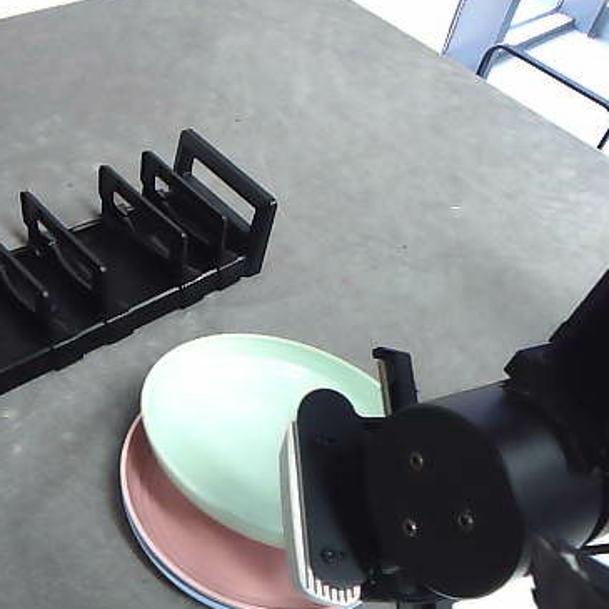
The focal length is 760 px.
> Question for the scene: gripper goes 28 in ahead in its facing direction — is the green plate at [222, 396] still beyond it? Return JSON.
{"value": false}
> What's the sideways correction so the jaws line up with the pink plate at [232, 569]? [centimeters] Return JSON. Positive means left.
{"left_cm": 1.1}
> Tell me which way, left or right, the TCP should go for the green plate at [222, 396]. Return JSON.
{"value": "left"}
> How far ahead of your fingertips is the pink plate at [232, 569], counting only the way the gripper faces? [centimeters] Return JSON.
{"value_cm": 30.6}
